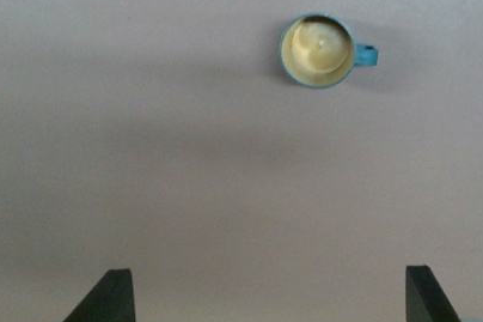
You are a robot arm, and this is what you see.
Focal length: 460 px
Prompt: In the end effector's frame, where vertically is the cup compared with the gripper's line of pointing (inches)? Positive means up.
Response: 3.0

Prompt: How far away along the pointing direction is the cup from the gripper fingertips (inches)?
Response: 17.0

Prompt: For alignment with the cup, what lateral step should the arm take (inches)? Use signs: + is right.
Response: 1.4

